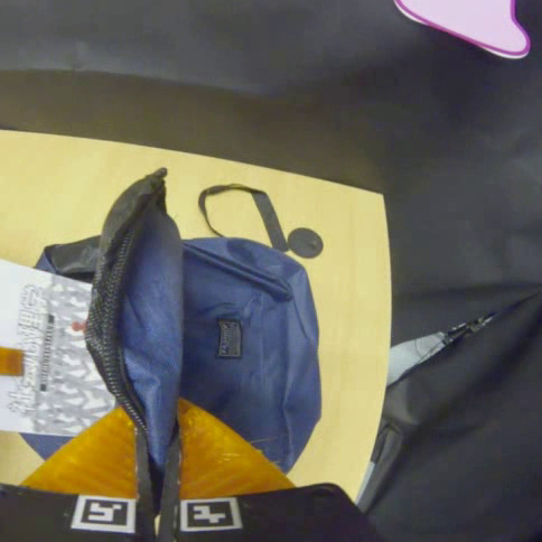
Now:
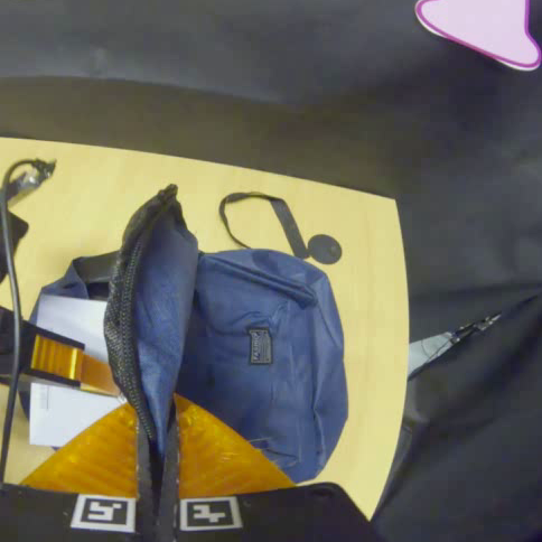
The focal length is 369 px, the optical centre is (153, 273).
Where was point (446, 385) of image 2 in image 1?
[437, 387]
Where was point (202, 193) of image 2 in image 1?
[183, 184]
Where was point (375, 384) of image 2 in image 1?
[353, 382]
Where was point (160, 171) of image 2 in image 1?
[142, 163]
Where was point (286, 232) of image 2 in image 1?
[265, 224]
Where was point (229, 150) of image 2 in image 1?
[210, 142]
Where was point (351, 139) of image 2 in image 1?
[333, 131]
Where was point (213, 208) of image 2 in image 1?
[193, 199]
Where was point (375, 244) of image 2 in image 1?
[359, 239]
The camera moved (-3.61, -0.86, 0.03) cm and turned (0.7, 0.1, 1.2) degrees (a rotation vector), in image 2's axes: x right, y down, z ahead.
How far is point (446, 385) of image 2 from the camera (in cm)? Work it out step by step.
Match in image 1: (437, 387)
Lens distortion: too large to triangulate
Estimated depth ≈ 76.6 cm
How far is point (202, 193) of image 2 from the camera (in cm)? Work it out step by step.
Match in image 1: (183, 184)
Lens distortion: too large to triangulate
Estimated depth ≈ 59.4 cm
